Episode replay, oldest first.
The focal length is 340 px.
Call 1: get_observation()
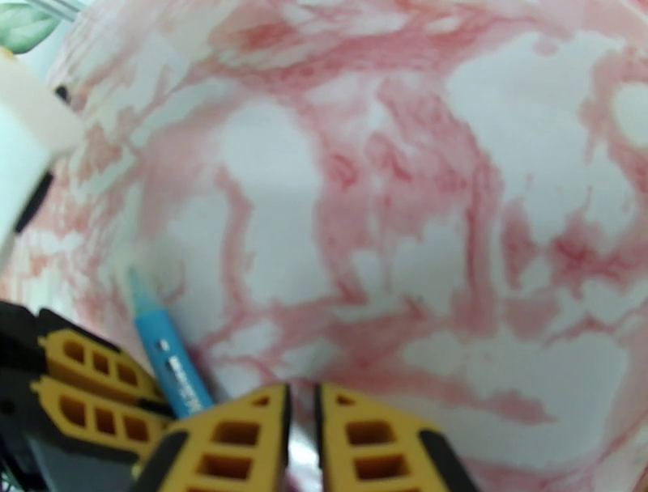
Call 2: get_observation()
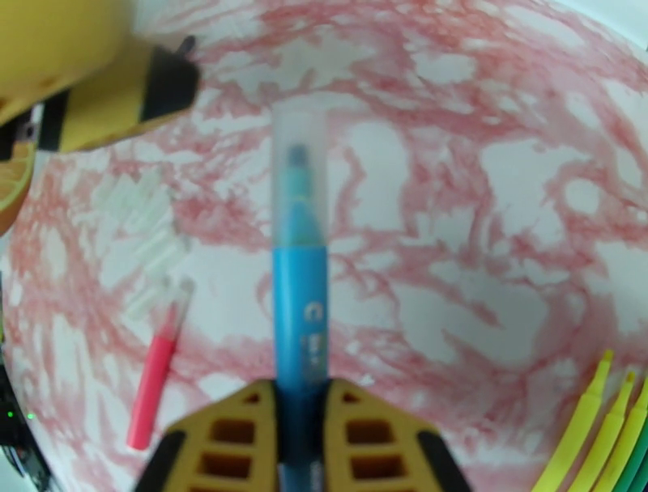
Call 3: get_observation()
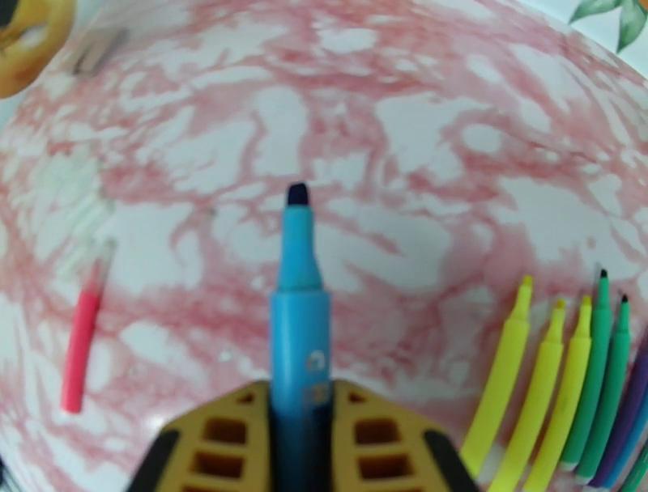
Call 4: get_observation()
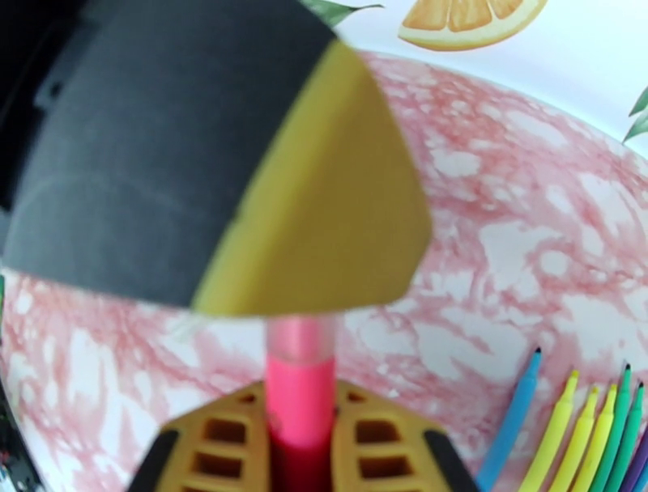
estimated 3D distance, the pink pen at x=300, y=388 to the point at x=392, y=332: 183 mm
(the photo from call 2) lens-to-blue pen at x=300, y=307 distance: 80 mm
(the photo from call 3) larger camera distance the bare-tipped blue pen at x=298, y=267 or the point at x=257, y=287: the point at x=257, y=287
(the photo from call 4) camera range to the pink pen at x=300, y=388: 60 mm
